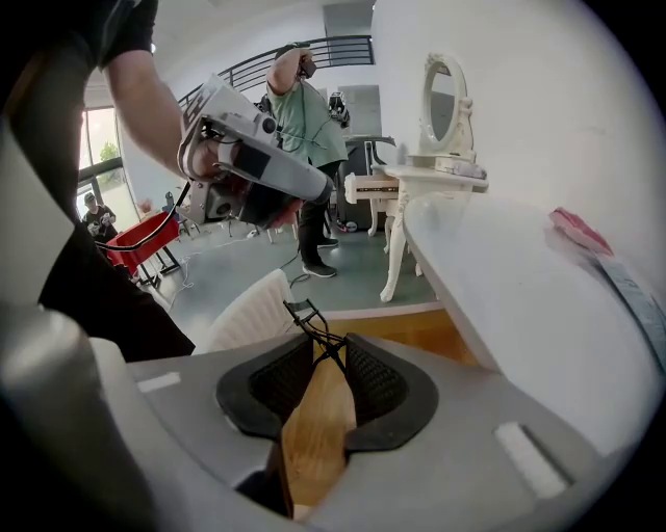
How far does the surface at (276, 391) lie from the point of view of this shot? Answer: 0.064m
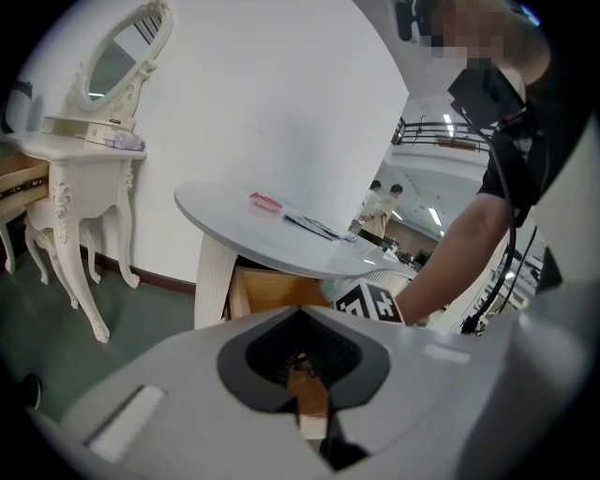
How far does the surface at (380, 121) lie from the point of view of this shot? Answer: 0.681m
